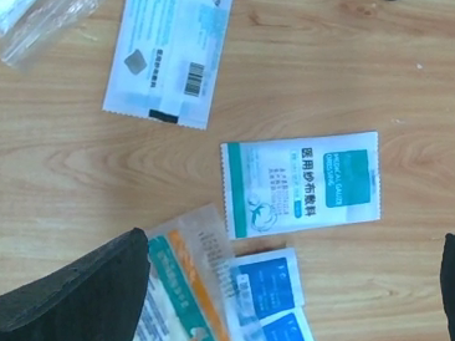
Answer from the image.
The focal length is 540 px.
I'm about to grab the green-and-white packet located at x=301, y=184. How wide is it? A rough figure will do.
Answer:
0.06m
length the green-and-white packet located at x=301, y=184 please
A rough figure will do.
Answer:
0.11m
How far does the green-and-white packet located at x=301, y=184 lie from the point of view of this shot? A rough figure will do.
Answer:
0.34m
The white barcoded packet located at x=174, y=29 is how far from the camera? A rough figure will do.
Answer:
0.31m
